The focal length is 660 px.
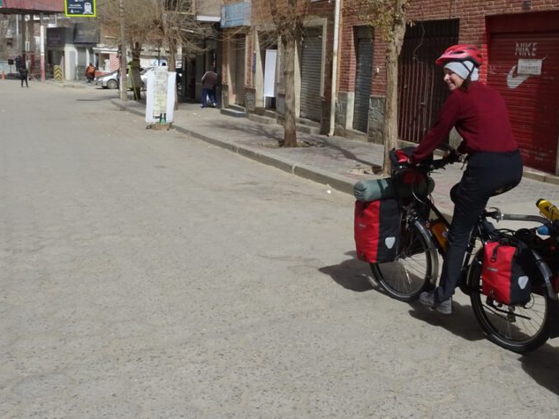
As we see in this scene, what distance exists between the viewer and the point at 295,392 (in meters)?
3.55

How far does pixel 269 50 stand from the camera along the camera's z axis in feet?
68.9

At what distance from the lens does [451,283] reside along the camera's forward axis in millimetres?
4315

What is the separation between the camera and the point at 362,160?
12500 millimetres

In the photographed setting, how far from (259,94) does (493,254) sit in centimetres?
1888

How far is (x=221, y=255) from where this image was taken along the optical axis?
616 cm

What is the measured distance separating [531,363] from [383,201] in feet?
4.69

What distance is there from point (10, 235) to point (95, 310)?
2526 millimetres

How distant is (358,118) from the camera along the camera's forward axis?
53.1 feet

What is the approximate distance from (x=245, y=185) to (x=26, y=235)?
4074 millimetres

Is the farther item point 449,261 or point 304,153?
point 304,153

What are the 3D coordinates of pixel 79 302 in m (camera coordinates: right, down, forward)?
(-1.43, 0.66, 4.89)

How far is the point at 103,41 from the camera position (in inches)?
2101

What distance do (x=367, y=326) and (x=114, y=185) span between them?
618cm

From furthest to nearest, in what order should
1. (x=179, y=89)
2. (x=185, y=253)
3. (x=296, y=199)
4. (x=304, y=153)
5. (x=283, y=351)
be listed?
(x=179, y=89) → (x=304, y=153) → (x=296, y=199) → (x=185, y=253) → (x=283, y=351)

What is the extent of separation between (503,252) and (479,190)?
440 mm

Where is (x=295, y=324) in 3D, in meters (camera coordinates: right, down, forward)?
(0.11, 0.77, 4.51)

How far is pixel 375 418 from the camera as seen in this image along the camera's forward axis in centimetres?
329

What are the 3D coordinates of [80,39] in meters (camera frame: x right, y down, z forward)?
(-17.69, -15.24, 59.35)

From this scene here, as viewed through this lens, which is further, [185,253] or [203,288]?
[185,253]

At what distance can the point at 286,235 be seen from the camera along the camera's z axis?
7.02 metres

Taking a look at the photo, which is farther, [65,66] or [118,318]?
[65,66]

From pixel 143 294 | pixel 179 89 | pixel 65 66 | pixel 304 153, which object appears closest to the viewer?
pixel 143 294
